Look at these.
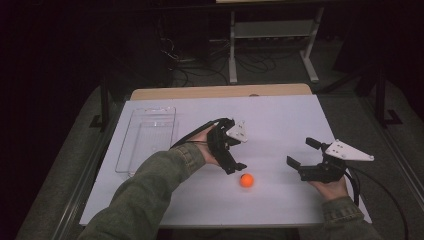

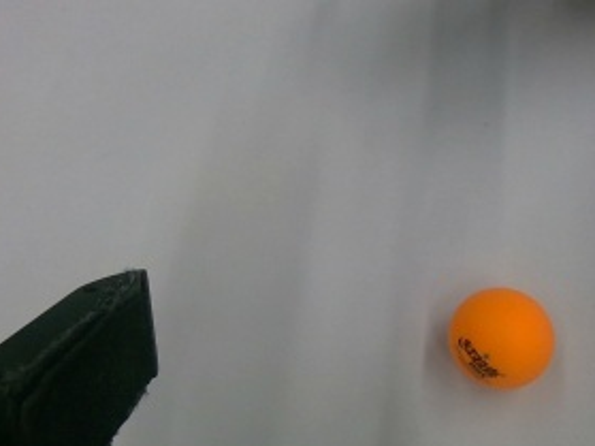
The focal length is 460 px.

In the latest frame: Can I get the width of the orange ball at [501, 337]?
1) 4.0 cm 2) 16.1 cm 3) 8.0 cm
1
